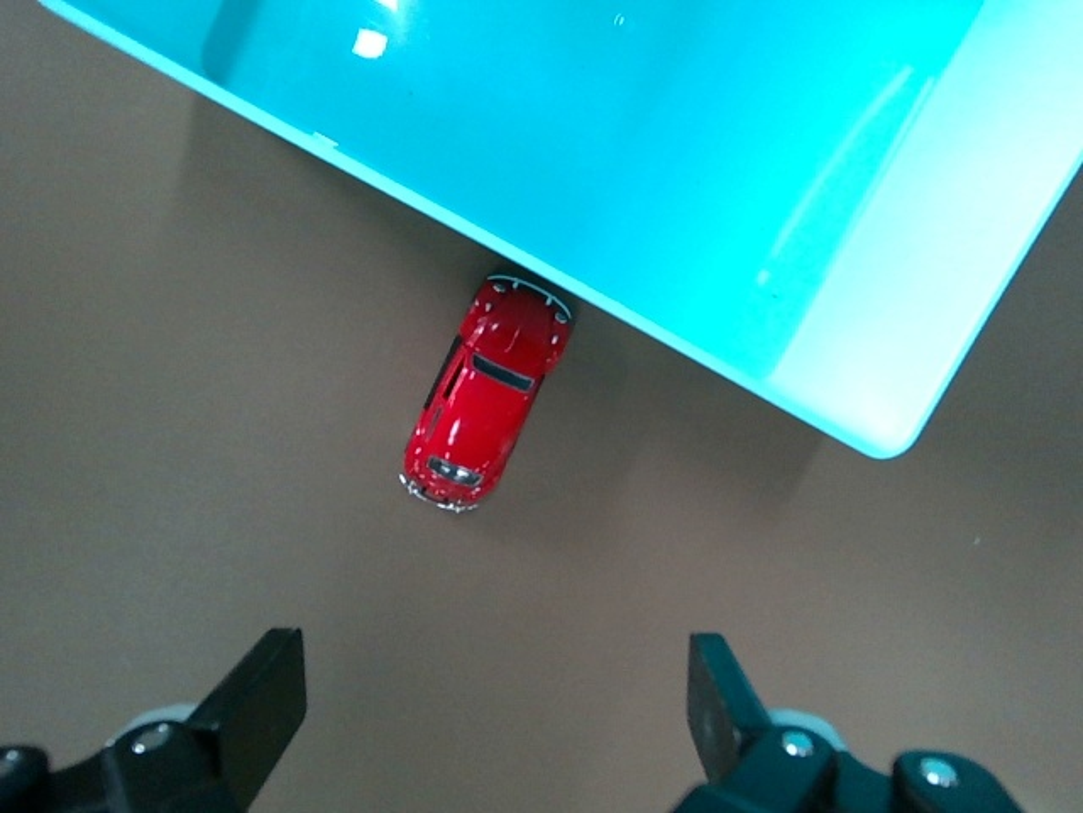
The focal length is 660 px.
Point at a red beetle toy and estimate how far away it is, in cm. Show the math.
Position in the image: (510, 342)
Endpoints: (440, 370), (527, 413)
Size in pixels = √((527 − 440)² + (413 − 370)²) = 97 px
True size ≈ 4.6 cm
Depth = focal length × true size / size in pixels = 660 × 4.6 / 97 = 31.3 cm
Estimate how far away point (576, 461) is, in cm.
34.0
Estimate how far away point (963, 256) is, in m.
0.273
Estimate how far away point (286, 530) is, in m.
0.322
